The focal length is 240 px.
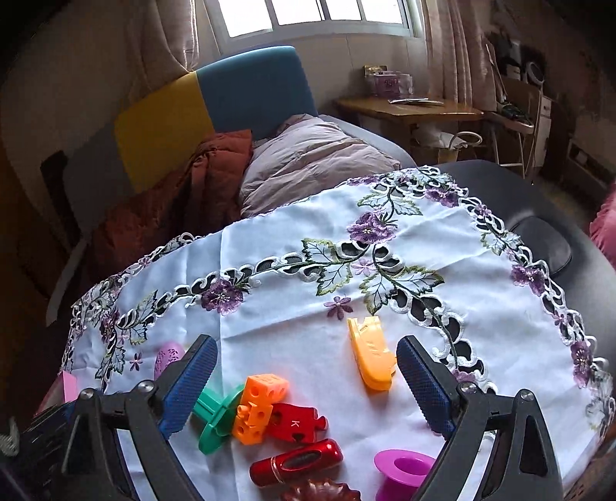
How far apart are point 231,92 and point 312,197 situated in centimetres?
62.0

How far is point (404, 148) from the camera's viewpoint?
786mm

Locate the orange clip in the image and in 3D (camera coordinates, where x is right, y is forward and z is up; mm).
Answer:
(371,357), at (53, 178, -70)

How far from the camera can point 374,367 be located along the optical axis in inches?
6.69

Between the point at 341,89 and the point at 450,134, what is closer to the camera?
the point at 450,134

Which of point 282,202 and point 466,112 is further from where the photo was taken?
point 466,112

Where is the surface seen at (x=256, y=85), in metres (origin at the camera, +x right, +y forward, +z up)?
(-0.174, 0.638, 0.650)

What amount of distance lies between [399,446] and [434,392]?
0.398 ft

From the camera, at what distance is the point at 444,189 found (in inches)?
13.35

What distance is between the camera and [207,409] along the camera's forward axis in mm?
159

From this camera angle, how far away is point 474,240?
25.8 centimetres

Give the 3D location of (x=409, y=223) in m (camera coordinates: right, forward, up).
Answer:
(0.143, 0.302, 0.065)

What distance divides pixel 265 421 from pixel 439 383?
0.483 feet

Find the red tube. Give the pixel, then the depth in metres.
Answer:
(296,463), 0.131 metres

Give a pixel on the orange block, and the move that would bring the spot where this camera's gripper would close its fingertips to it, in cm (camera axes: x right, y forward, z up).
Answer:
(261, 410), offset (-3.6, 3.1, -7.3)

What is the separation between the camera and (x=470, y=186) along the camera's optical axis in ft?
1.100

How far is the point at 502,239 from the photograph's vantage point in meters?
0.247

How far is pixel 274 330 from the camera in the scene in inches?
9.41

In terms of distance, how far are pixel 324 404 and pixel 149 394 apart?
0.512 ft

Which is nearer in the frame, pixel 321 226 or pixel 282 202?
pixel 321 226
